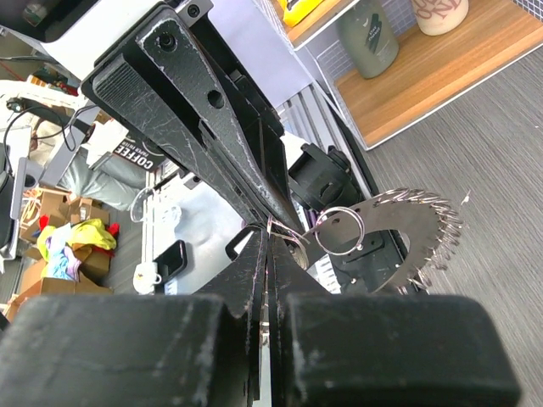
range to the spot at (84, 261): 2.343m
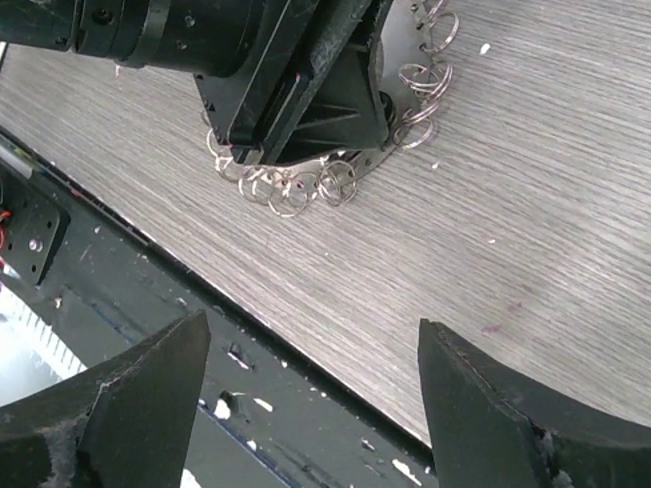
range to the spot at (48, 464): 0.063m
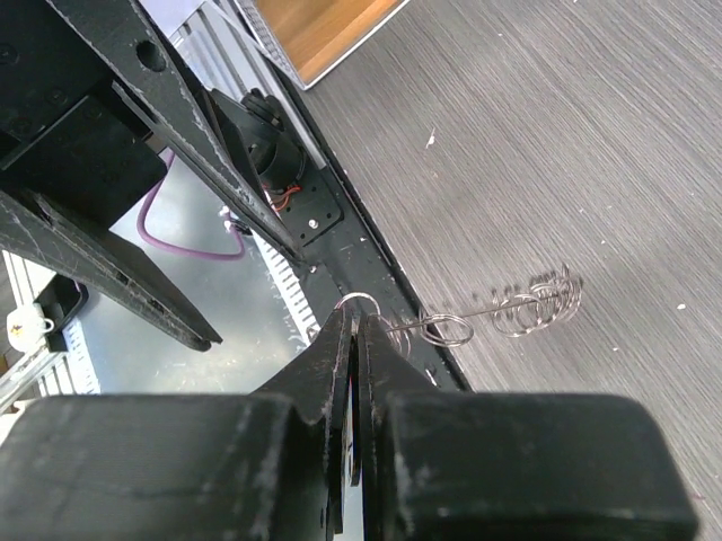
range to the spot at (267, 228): 0.156m
